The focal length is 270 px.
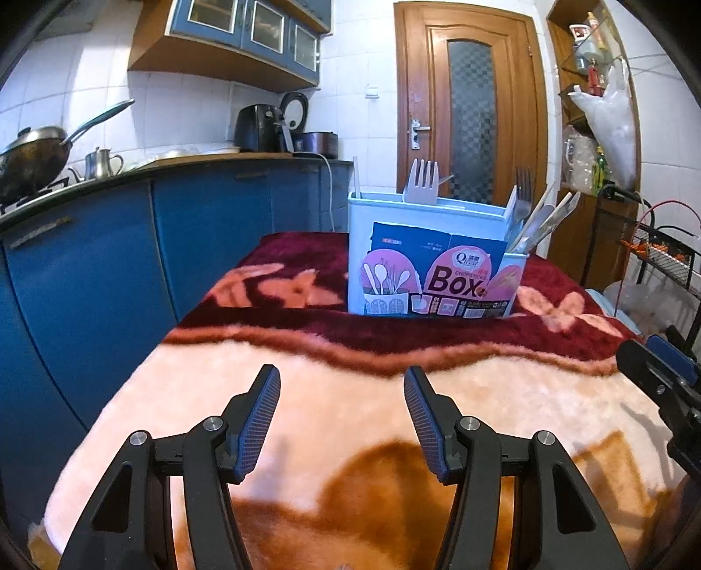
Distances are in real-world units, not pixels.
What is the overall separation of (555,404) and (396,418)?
0.12m

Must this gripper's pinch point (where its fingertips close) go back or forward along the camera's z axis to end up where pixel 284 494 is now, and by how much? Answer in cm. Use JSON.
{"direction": "back", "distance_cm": 2.3}

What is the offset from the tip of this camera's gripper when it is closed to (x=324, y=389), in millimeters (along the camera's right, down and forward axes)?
(-13, 26, 47)

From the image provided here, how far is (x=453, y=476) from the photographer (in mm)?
61

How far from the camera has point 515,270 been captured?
0.752 ft

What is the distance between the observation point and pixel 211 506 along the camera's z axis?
1.71 inches

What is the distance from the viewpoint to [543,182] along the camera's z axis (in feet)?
3.56

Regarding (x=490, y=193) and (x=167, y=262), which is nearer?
(x=167, y=262)

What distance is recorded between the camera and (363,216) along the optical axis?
0.23m

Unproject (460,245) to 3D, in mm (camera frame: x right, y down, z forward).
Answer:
(97, -45, 208)

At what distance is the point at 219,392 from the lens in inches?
6.62

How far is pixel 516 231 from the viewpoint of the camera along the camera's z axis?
25.5cm

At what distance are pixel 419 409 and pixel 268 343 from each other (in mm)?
158

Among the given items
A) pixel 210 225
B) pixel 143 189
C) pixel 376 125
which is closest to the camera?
pixel 143 189

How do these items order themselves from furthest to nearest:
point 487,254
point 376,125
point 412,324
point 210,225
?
1. point 376,125
2. point 210,225
3. point 412,324
4. point 487,254

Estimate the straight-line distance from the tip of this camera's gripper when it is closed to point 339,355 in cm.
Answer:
7.8

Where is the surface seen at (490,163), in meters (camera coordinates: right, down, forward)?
(0.790, -0.740, 1.178)

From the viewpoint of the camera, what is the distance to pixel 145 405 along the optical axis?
14.7 centimetres

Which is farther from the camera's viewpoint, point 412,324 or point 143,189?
point 143,189

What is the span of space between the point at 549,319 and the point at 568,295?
13.0cm

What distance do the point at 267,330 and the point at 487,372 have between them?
19.0 cm

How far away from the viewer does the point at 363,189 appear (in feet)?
5.01

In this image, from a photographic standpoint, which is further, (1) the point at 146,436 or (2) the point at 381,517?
(2) the point at 381,517

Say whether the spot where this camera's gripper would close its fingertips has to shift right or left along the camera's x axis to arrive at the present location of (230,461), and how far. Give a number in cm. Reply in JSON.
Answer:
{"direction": "left", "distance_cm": 3.3}

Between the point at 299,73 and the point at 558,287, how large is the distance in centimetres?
156.1

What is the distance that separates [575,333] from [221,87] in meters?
1.63

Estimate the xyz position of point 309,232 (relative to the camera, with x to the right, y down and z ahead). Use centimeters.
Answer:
(-7.4, -14.3, 56.1)
